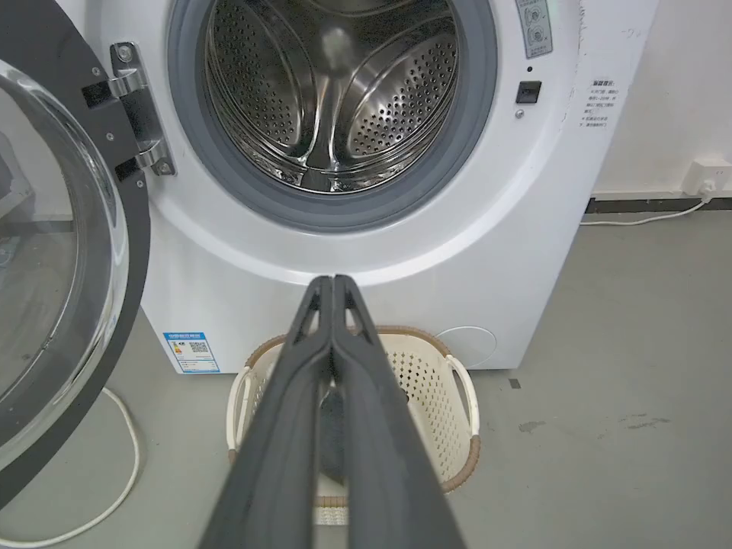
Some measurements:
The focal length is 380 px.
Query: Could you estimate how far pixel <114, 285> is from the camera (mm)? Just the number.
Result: 287
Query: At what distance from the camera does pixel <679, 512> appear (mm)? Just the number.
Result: 515
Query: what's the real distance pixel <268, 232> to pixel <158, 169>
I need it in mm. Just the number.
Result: 150
